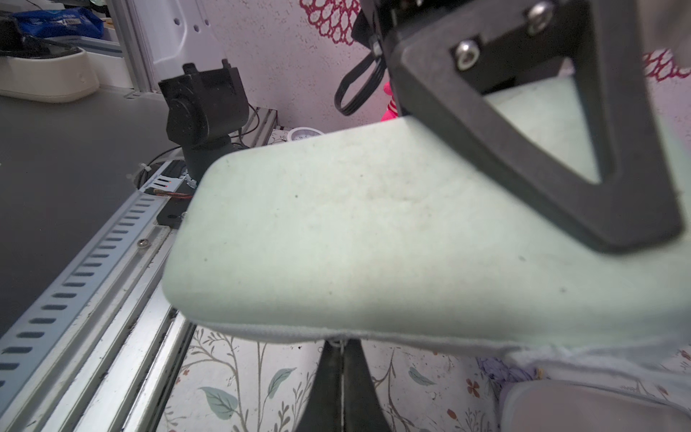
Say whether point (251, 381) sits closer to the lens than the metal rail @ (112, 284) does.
yes
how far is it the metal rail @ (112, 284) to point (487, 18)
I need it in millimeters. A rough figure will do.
roughly 346 mm
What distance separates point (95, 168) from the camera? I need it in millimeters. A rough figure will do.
roughly 357 mm
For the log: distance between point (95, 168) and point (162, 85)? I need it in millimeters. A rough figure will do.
roughly 204 mm
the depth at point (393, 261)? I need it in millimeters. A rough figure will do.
roughly 74 mm
